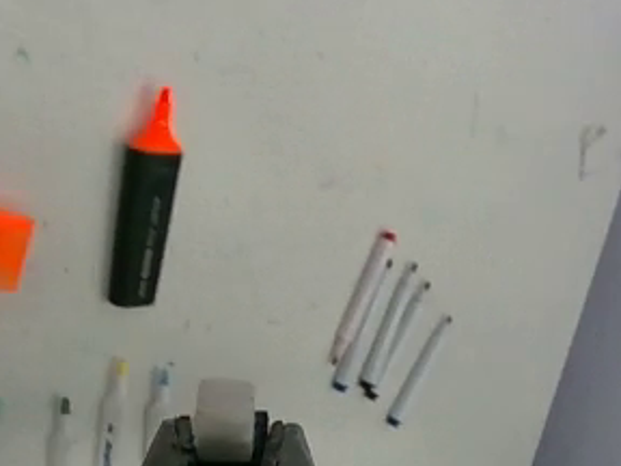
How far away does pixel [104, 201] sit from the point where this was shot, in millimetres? 373
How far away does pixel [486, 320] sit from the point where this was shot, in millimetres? 640
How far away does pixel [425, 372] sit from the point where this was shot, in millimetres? 598
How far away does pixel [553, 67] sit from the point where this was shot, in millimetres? 621
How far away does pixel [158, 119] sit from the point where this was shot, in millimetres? 373
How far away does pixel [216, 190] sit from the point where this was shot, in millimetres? 418
